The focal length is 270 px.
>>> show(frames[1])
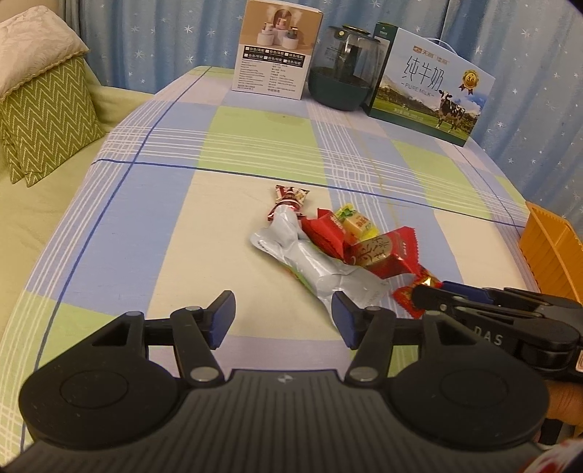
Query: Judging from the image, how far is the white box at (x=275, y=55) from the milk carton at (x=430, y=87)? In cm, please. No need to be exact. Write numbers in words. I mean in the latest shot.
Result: thirty-two centimetres
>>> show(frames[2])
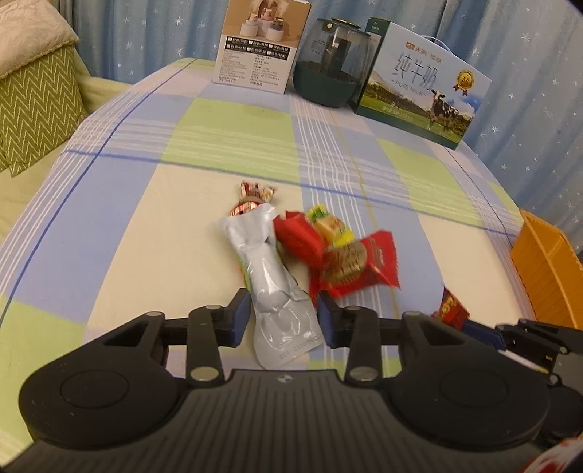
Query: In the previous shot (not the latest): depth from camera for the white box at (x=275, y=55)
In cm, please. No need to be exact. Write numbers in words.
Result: forty-one centimetres
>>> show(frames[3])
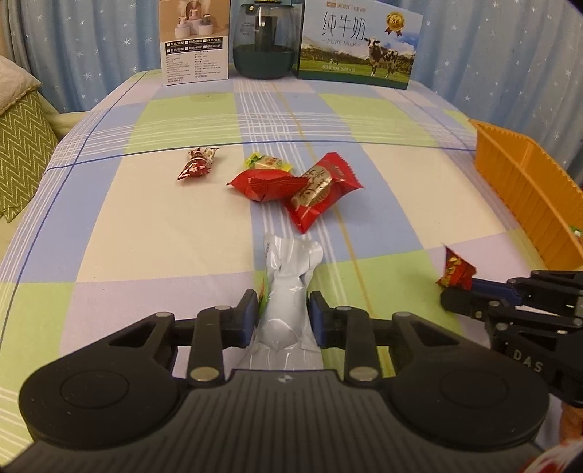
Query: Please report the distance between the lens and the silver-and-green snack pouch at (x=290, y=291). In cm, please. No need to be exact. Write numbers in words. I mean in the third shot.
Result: fifteen centimetres
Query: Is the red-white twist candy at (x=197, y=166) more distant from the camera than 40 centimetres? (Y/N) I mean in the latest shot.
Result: N
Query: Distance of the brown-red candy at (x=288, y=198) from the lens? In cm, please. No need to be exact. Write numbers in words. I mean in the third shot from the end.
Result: twenty-five centimetres
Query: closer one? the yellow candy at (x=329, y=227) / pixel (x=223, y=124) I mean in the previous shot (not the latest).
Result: the yellow candy at (x=329, y=227)
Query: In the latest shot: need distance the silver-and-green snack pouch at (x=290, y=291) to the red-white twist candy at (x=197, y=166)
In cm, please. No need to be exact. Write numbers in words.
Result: seventeen centimetres
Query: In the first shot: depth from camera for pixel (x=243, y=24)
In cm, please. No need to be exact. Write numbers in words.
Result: thirty-seven centimetres
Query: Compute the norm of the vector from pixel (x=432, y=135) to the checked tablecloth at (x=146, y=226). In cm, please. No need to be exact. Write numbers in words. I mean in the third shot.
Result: forty-three centimetres
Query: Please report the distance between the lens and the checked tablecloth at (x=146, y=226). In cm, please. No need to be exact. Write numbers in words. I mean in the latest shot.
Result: twenty-one centimetres
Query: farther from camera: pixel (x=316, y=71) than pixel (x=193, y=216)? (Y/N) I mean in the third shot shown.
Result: Y
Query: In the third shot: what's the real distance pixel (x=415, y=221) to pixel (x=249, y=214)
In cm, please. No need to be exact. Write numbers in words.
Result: sixteen centimetres
